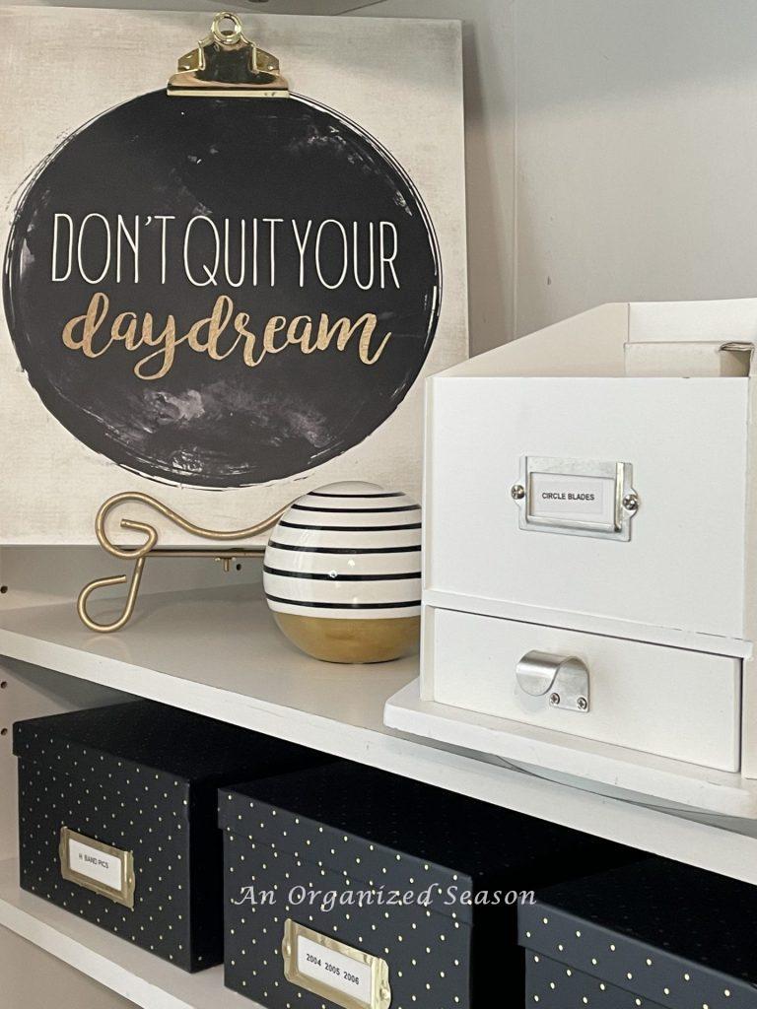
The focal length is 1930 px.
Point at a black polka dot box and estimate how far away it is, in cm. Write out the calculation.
Location: (134, 820)
Endpoints: (103, 707), (182, 968)
Size in the image = √((182 − 103)² + (968 − 707)²) = 273 px
True size ≈ 17.9 cm
Distance from the camera = focal length × true size ÷ size in the image = 1930 × 17.9 ÷ 273 = 126.5 cm
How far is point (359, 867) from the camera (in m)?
1.106
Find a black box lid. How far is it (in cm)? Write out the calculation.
Location: (404, 832)
Endpoints: (219, 801), (616, 862)
Size in the image = √((616 − 219)² + (862 − 801)²) = 402 px
True size ≈ 23.4 cm
Distance from the camera = focal length × true size ÷ size in the image = 1930 × 23.4 ÷ 402 = 112.3 cm
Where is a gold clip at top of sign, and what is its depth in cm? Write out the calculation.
Location: (228, 67)
Endpoints: (178, 64), (279, 70)
Size in the image = √((279 − 178)² + (70 − 64)²) = 101 px
True size ≈ 6.7 cm
Distance from the camera = focal length × true size ÷ size in the image = 1930 × 6.7 ÷ 101 = 128.0 cm
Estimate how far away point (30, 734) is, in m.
1.334
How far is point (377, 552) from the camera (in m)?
1.172
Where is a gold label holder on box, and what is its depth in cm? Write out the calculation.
Location: (96, 884)
Endpoints: (60, 840), (133, 893)
Size in the image = √((133 − 60)² + (893 − 840)²) = 90 px
True size ≈ 5.9 cm
Distance from the camera = focal length × true size ÷ size in the image = 1930 × 5.9 ÷ 90 = 126.5 cm
